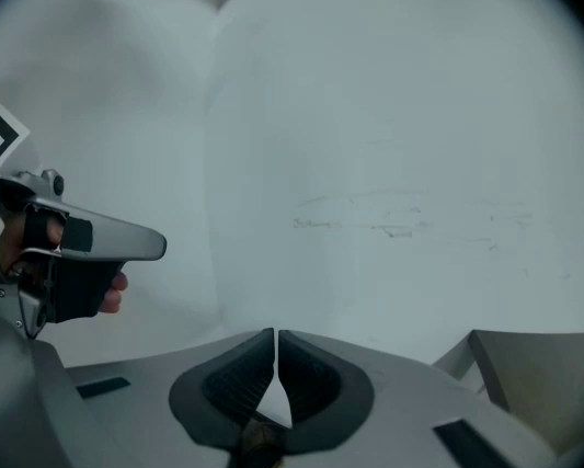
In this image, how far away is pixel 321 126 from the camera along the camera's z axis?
0.784 ft

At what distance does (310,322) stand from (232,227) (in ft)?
0.859

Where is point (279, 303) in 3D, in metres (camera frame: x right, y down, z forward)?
(-0.024, 0.145, 0.330)

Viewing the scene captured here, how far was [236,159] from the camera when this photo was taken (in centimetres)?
32.1

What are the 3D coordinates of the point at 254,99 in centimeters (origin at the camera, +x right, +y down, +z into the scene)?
(-6.7, -27.1, 27.8)

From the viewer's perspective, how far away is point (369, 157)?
219 millimetres

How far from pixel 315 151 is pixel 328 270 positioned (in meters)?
0.193

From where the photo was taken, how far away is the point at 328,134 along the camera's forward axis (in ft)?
0.779

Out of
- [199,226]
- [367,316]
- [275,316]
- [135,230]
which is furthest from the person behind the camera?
[199,226]

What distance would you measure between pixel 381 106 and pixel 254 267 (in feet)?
1.194

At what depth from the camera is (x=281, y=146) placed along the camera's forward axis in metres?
0.274

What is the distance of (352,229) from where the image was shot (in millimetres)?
248

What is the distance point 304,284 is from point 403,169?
24.4 centimetres

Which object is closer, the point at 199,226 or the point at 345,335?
the point at 345,335

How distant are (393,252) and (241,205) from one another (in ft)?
0.946

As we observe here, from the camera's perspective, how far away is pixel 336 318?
27.8cm

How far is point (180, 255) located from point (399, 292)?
0.486 meters

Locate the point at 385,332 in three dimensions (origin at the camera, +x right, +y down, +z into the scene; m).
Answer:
(0.165, 0.166, 0.242)

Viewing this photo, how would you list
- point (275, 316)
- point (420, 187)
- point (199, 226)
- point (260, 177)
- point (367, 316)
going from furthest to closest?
point (199, 226) > point (275, 316) > point (260, 177) > point (367, 316) > point (420, 187)

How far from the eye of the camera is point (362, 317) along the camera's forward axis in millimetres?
258

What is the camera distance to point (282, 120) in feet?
0.866

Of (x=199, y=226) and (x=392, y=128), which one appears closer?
(x=392, y=128)

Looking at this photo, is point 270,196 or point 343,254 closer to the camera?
point 343,254
